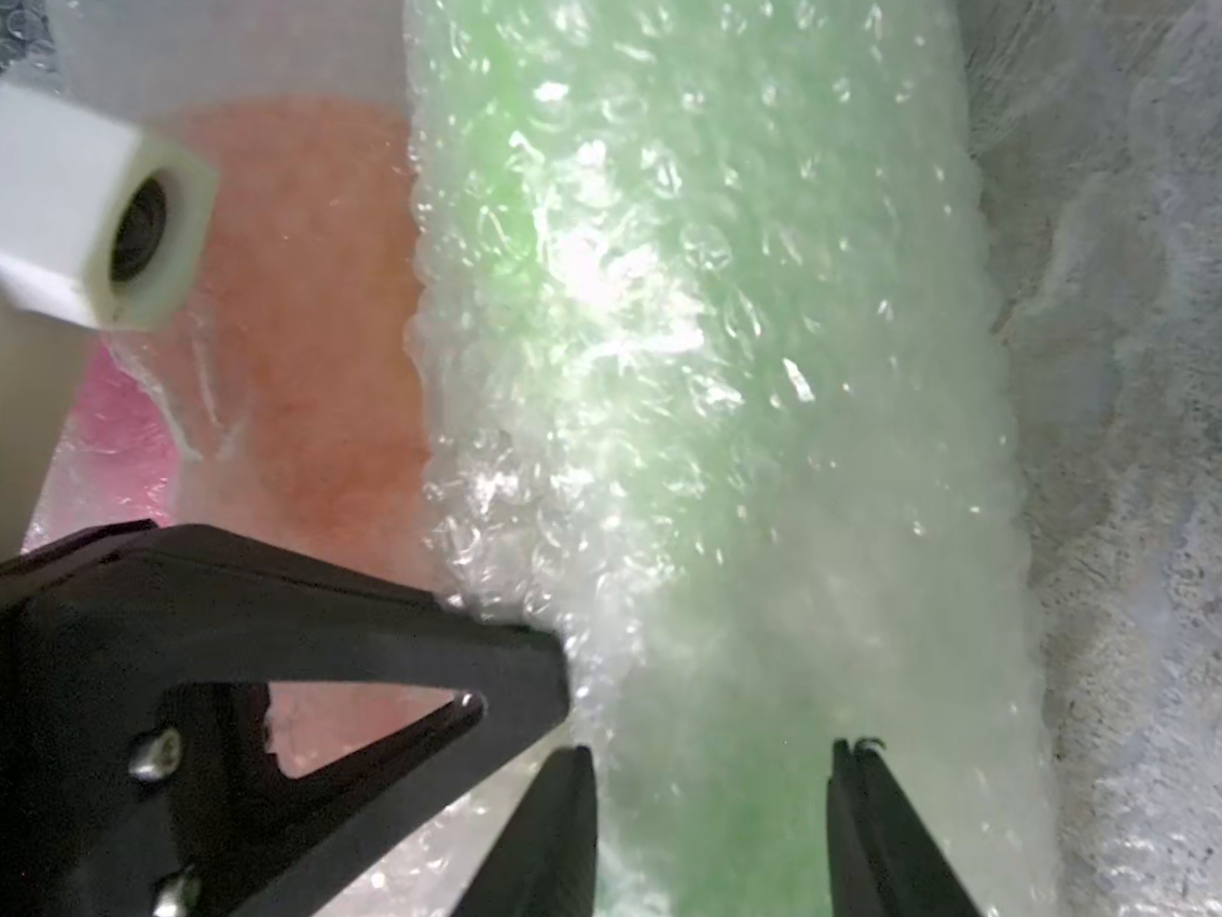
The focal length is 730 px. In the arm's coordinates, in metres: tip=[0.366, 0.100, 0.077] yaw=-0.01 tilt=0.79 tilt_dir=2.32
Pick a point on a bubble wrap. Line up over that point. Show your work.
Bubble wrap: pixel (724, 470)
Spot straight below the gripper: (745, 757)
Error right in the image: about 0.001 m
Error up in the image: about 0.039 m
Image right, in the arm's axes = (cos(yaw), sin(yaw)) = (cos(-0.01), sin(-0.01)) = (1.000, -0.010)
Image up, in the arm's axes = (-sin(yaw), cos(yaw)) = (0.010, 1.000)
Move = error right * image right + error up * image up = 0.001 * (1.000, -0.010) + 0.039 * (0.010, 1.000) = (0.001, 0.039) m
New position = tip + move = (0.366, 0.100) + (0.001, 0.039) = (0.367, 0.139) m
Distance to move = sqrt(0.001^2 + 0.039^2) = 0.039 m
Lined up already (within 0.02 m)? 0.039 >= 0.02, so no
